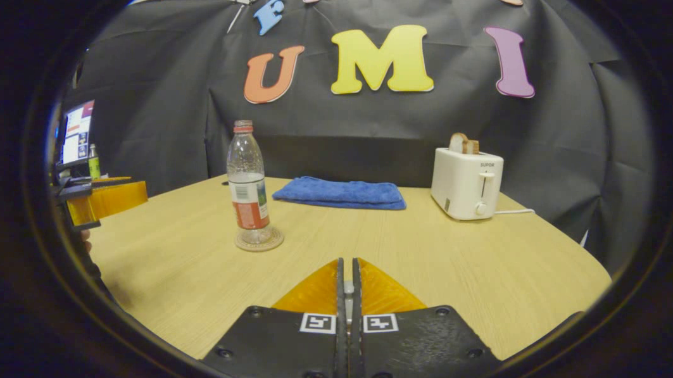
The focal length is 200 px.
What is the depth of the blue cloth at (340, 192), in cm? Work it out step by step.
Real span ≈ 34.7 cm
Endpoints: (281, 188), (403, 198)
Apparent span = √((403 − 281)² + (198 − 188)²) = 122 px
Distance = focal length × real span / apparent span = 200 × 34.7 / 122 = 56.9 cm
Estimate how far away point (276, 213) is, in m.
0.446
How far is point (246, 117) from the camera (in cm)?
78.2
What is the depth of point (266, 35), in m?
0.747
